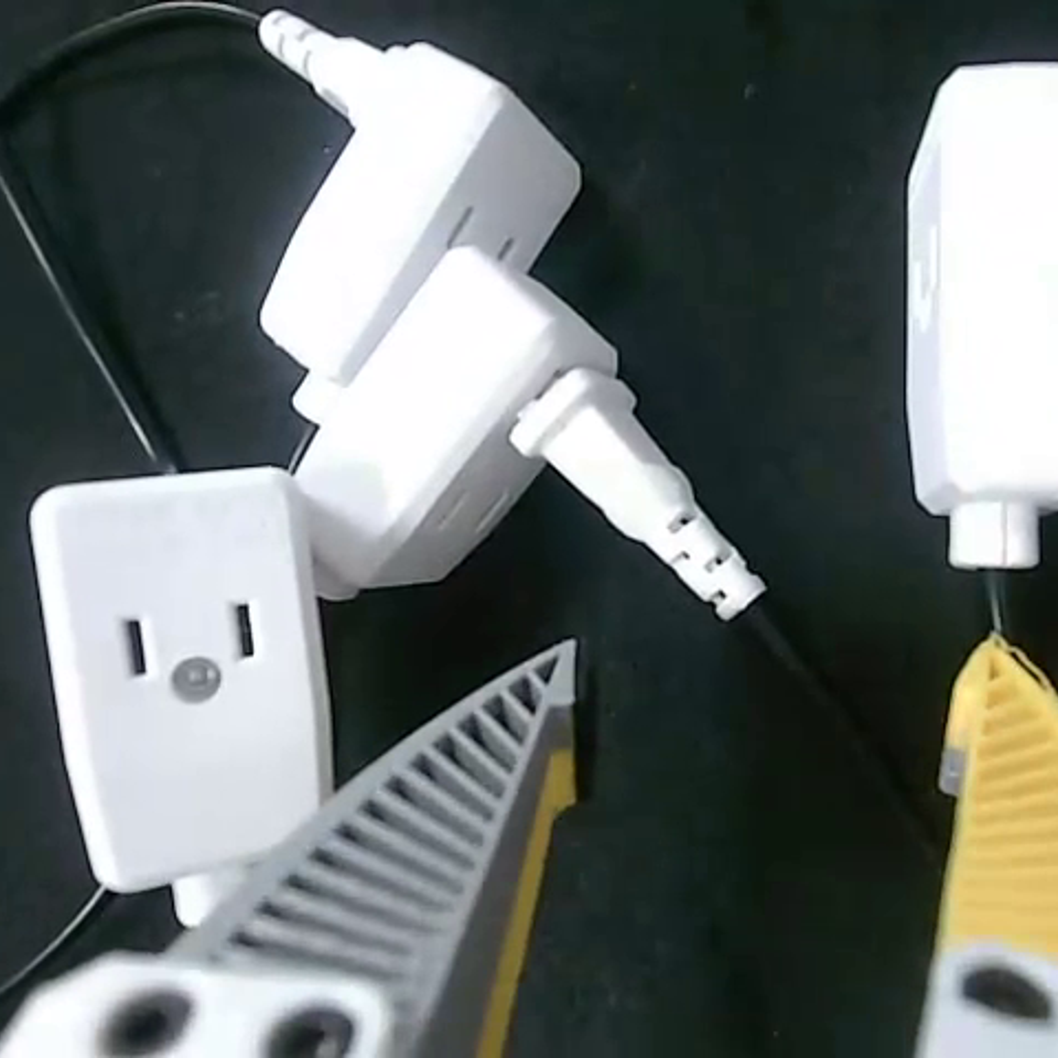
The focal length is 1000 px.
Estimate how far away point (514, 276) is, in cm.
13.7
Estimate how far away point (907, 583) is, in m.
0.137
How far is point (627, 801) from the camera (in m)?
0.147
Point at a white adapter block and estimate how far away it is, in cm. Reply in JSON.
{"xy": [411, 472], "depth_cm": 13.5}
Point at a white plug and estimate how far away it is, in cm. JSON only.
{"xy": [181, 622], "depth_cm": 12.0}
